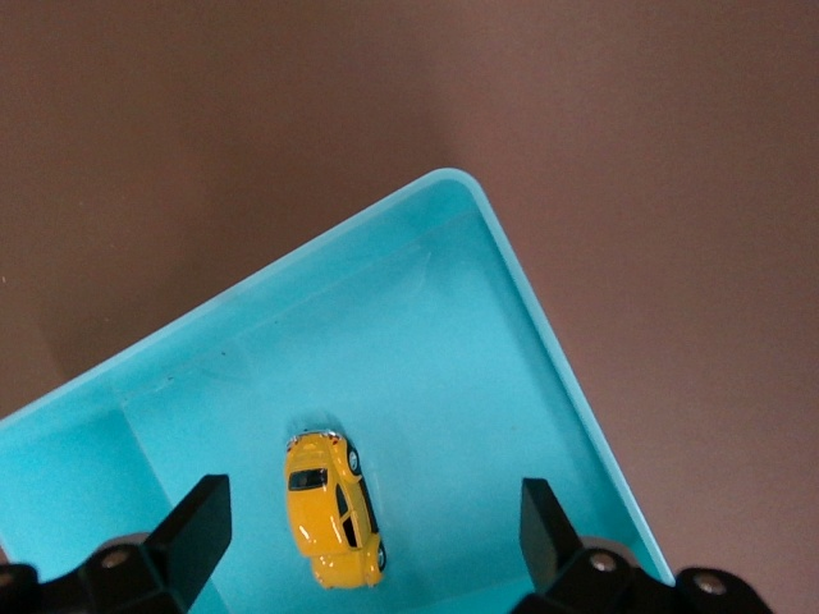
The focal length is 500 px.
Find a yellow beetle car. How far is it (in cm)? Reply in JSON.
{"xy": [330, 517], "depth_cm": 29.8}
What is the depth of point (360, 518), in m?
0.312
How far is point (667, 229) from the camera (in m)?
0.258
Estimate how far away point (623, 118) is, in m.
0.255
